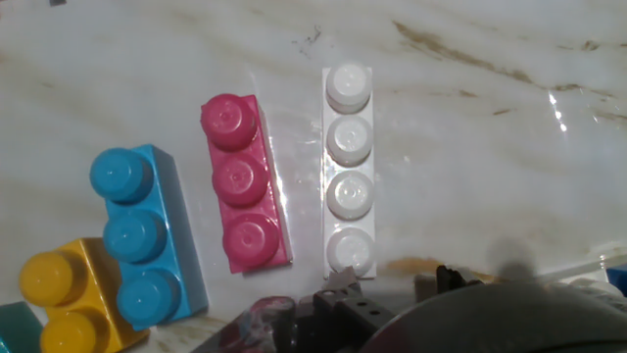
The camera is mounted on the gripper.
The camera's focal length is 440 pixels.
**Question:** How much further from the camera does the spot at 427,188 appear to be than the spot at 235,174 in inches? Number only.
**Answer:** 2

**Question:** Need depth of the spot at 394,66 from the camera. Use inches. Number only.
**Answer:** 11

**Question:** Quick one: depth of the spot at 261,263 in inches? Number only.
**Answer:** 9

